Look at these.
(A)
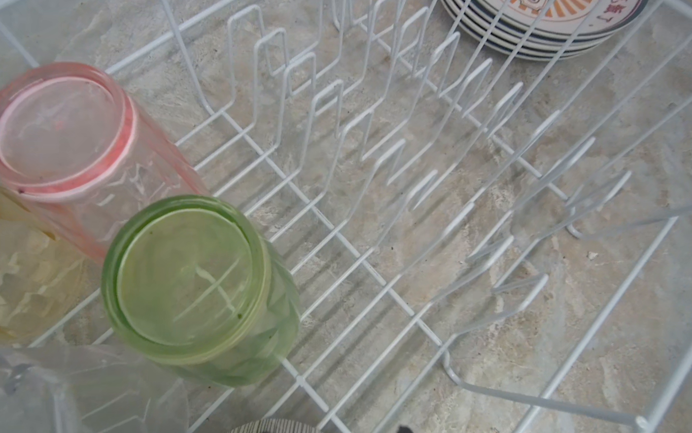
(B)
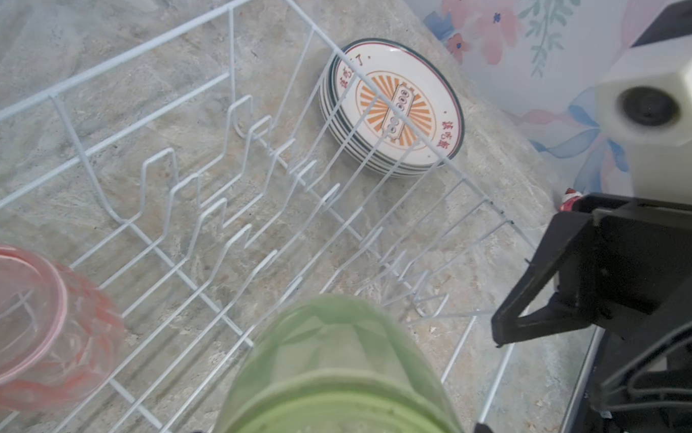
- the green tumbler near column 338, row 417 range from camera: 6.4 centimeters
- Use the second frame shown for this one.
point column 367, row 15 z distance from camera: 54.8 centimeters
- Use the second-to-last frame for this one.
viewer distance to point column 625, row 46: 37.4 centimeters
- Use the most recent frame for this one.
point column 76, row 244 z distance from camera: 26.6 centimeters
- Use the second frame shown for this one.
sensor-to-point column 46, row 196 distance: 27.2 centimeters
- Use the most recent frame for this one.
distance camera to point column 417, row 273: 38.9 centimeters
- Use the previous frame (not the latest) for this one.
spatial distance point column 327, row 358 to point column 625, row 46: 40.7 centimeters
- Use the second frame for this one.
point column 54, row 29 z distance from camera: 33.7 centimeters
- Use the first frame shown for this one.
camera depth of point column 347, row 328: 23.4 centimeters
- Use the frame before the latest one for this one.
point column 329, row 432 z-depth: 20.8 centimeters
